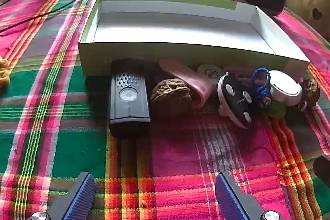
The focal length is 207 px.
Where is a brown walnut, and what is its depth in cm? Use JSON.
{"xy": [170, 96], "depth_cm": 14.3}
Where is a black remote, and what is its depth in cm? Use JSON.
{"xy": [129, 96], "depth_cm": 13.8}
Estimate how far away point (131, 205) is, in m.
0.115
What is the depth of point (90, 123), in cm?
14.8
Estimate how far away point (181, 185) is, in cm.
12.5
